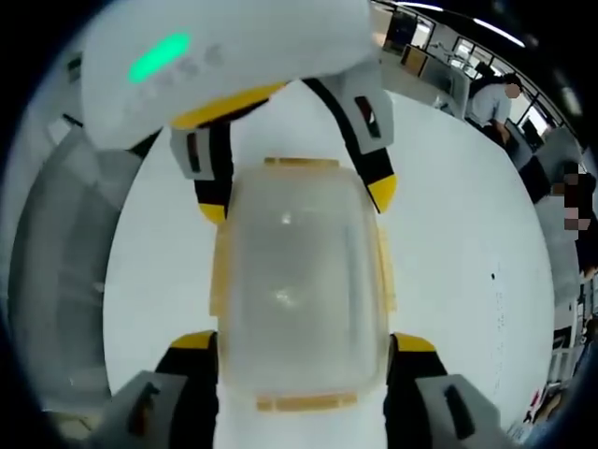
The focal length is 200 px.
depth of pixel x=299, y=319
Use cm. Approximately 15.0 centimeters
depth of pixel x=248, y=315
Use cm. Approximately 14.5 centimeters
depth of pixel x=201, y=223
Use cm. Approximately 20.5 centimeters
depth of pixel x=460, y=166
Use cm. Approximately 29.0 centimeters
